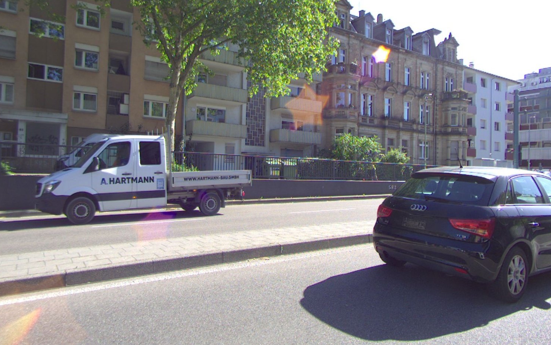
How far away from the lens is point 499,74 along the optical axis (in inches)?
2120

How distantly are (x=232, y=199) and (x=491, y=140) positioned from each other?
5297 cm

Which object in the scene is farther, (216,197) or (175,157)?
(216,197)

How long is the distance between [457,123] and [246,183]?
4120 centimetres

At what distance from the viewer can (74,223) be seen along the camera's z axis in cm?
863

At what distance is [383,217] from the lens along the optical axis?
426cm

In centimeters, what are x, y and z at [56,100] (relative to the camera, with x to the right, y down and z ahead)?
(-1440, -455, 2290)

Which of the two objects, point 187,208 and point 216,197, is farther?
point 187,208

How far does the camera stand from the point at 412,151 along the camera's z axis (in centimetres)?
4345

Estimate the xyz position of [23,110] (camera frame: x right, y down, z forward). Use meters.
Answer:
(-14.68, -3.46, 20.17)

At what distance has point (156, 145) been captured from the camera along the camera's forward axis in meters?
10.2

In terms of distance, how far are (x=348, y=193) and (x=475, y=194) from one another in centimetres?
1495

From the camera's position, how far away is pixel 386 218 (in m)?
4.17

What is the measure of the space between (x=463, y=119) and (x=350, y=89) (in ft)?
63.4

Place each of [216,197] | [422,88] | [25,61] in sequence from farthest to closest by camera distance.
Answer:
[422,88] > [25,61] > [216,197]

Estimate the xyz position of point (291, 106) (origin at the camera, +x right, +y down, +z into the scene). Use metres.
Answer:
(1.36, -5.54, 32.13)

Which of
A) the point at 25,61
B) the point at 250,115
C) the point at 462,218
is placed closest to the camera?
the point at 462,218

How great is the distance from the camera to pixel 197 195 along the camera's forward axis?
1263 centimetres

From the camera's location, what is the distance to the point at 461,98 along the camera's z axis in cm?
4580

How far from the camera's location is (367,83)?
3936 centimetres

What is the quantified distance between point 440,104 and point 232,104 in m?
29.0

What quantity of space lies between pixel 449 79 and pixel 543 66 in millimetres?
44587

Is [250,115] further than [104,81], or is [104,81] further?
[250,115]
